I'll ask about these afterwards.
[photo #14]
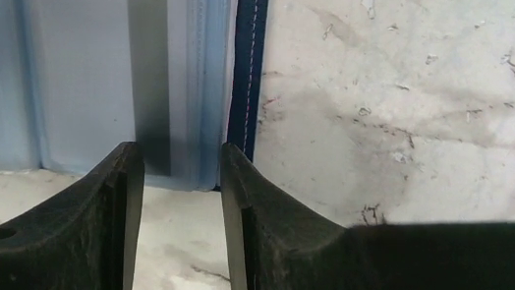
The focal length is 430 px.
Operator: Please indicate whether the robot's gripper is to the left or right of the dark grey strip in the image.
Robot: Right.
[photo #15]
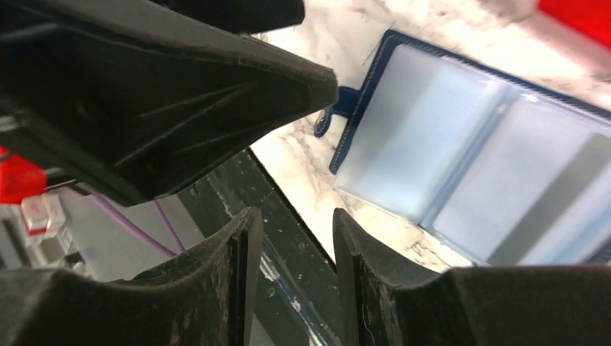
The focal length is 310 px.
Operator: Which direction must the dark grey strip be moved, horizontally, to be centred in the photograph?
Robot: Left.
